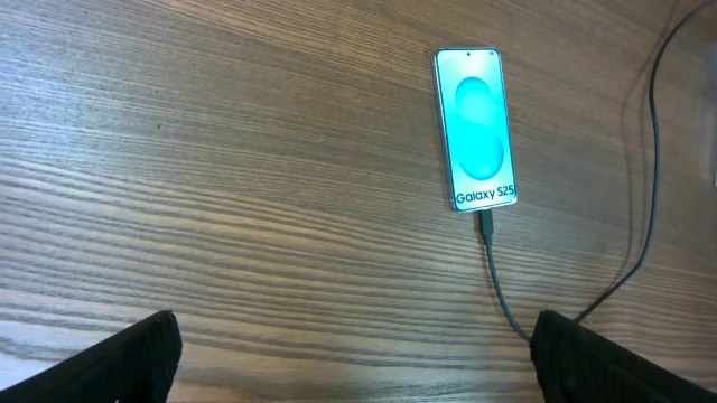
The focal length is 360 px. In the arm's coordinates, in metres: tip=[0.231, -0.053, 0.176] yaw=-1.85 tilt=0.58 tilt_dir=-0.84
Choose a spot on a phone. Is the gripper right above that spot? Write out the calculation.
Phone: pixel (468, 72)
Spot straight below the gripper: (275, 252)
Offset right in the picture ≈ 0.168 m
Offset up in the picture ≈ 0.158 m
Picture right, in the arm's axes = (cos(yaw), sin(yaw)) = (cos(-1.85), sin(-1.85)) = (-0.276, -0.961)
Picture up, in the arm's axes = (-sin(yaw), cos(yaw)) = (0.961, -0.276)
Move = offset right × picture right + offset up × picture up = 0.168 × (-0.276, -0.961) + 0.158 × (0.961, -0.276) = (0.105, -0.205) m
Target = tip + move = (0.231, -0.053) + (0.105, -0.205) = (0.336, -0.258) m
Length of the move = √(0.105² + (-0.205)²) = 0.230 m
Lined up (within 0.02 m)? 0.230 ≥ 0.02, so no
